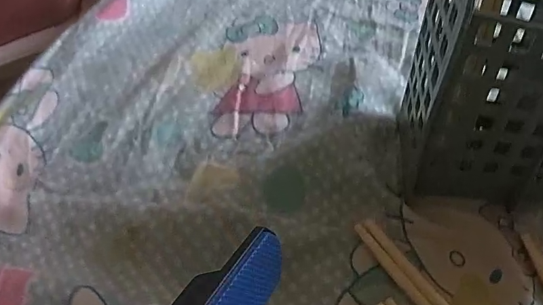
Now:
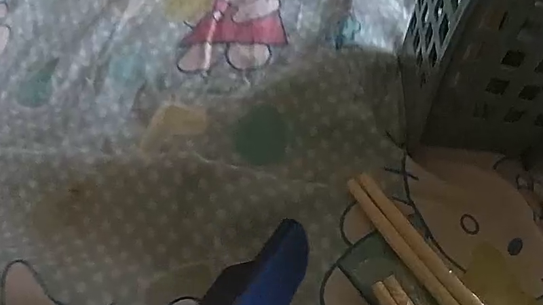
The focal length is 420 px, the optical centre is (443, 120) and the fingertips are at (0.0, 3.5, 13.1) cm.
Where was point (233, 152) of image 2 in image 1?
[263, 203]
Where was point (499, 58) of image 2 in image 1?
[473, 122]
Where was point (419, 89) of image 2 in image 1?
[412, 148]
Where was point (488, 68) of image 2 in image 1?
[465, 131]
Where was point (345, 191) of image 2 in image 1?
[353, 233]
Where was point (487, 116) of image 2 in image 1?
[469, 168]
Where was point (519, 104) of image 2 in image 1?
[495, 158]
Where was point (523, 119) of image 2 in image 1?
[500, 170]
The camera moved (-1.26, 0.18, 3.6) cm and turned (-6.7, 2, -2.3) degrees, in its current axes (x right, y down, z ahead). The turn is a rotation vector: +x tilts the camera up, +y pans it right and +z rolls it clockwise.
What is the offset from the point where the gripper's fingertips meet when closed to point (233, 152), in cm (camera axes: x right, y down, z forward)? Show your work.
In image 1: (263, 203)
Lens distortion: too large to triangulate
Depth ≈ 13.9 cm
Right of the camera ≈ -7.6 cm
Down from the camera ≈ 1.2 cm
Offset = (right, down, depth) - fingertips = (-7.6, 1.2, 13.9) - (0.0, 3.5, 13.1) = (-7.6, -2.3, 0.8) cm
Would closing now pinch that exact spot? no
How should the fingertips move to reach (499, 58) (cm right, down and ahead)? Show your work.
In image 1: (473, 122)
Lens distortion: small
With the camera's turn undone = (473, 122) rotated by (6.7, -2, 2.3) degrees = (459, 74)
Parallax in x = 459 - 499 = -40 px
Pixels from centre = 459 - 443 = 16 px
Depth = (focal length * move right - pixels from centre * move ahead) / parallax = (420 * (-1.26) - 16 * 3.6) / (-40) = (-529.2 - 57.6) / (-40) = -586.8 / (-40) = 14.7 cm
Right of the camera = (x - centre x) * depth / focal length = (499 - 443) * 14.7 / 420 = 2.0 cm
Down from the camera = (y - centre y) * depth / focal length = (58 - 120) * 14.7 / 420 = -2.2 cm
Offset = (right, down, depth) - fingertips = (2.0, -2.2, 14.7) - (0.0, 3.5, 13.1) = (2.0, -5.7, 1.6) cm
Would closing now pinch that exact spot? no
